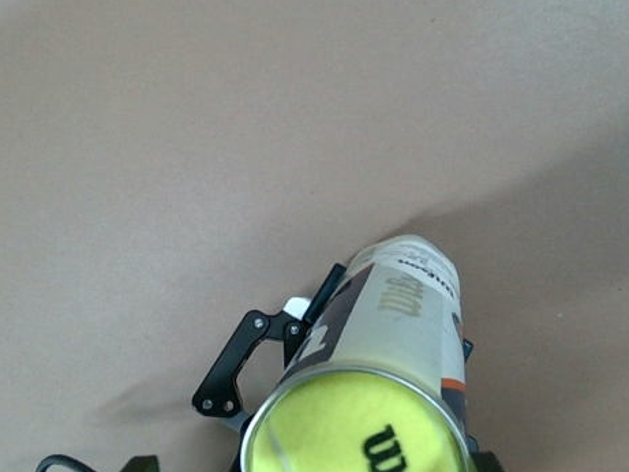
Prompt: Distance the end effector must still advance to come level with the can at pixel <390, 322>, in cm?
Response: 3.5

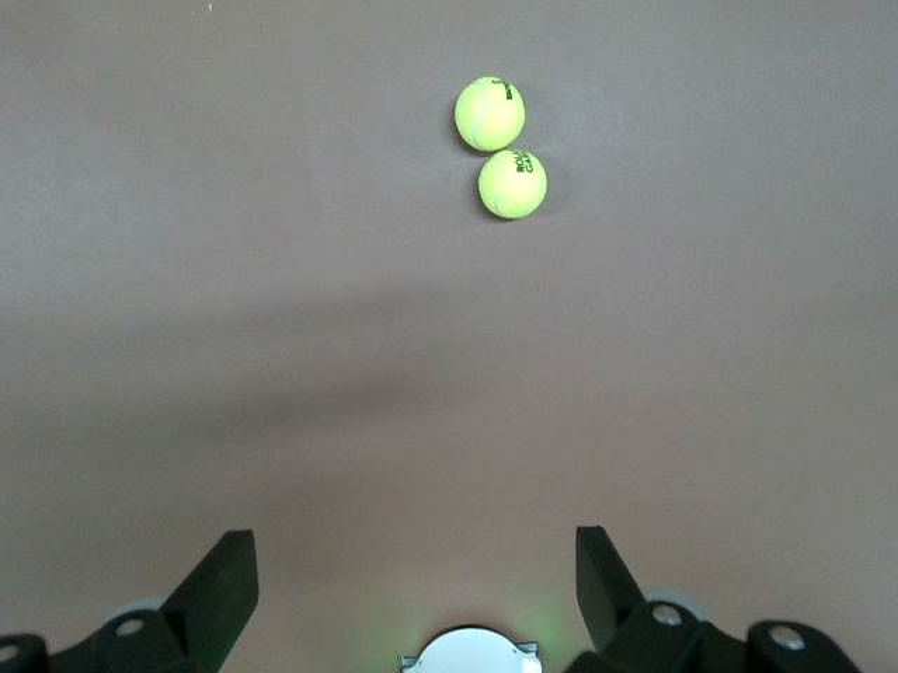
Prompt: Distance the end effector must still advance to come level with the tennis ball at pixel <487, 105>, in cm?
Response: 36.7

